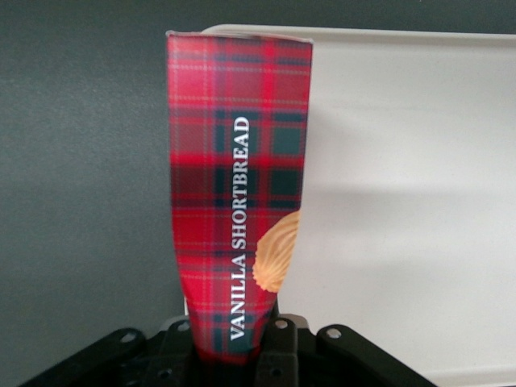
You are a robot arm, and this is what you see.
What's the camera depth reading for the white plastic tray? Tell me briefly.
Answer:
Roughly 0.237 metres from the viewpoint.
